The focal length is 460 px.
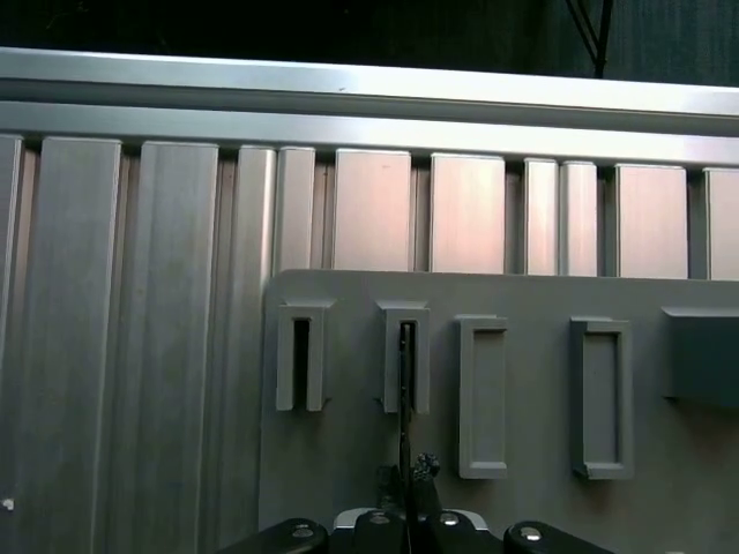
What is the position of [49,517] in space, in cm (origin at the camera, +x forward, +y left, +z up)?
(17.4, 12.2, -9.0)

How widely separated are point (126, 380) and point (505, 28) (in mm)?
1165

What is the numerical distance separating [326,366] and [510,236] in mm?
95

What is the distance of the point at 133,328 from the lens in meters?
0.180

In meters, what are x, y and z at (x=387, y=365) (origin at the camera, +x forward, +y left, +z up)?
(0.159, -0.007, -0.029)

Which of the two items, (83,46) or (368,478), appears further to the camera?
(83,46)

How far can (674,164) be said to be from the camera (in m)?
0.196

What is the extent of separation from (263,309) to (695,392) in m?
0.167

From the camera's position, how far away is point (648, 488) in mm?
179

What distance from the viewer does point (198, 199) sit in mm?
184

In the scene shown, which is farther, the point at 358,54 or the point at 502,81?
the point at 358,54

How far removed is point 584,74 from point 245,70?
43.93 inches

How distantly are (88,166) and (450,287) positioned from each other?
0.153 meters

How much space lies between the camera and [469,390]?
0.168 metres

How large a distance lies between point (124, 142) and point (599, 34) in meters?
0.998

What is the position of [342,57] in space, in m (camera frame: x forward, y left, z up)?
(1.035, 0.058, 0.514)

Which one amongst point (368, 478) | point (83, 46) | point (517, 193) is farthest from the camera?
point (83, 46)

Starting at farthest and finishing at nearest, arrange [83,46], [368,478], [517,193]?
1. [83,46]
2. [517,193]
3. [368,478]

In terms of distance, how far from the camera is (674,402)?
0.597ft

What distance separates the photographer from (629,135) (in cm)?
19.5

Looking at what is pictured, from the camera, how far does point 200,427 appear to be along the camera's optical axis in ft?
0.585

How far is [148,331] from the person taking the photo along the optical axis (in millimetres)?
180

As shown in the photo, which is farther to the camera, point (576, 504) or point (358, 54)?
point (358, 54)
